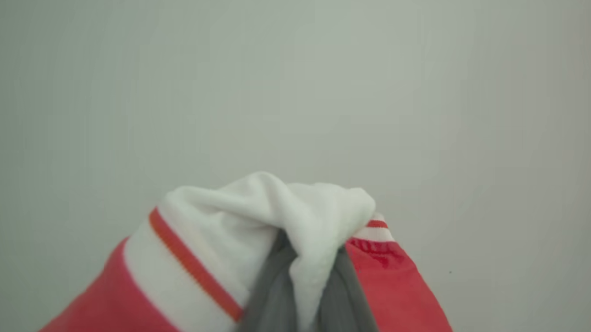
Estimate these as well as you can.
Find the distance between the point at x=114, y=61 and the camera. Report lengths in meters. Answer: 0.460
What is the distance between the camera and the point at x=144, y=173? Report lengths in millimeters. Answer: 483
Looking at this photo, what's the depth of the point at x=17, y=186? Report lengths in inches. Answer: 17.5
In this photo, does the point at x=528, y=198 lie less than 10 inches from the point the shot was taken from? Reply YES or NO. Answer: NO.
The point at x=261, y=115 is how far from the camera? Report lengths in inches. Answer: 20.1
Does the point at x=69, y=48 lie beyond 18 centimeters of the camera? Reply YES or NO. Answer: YES.
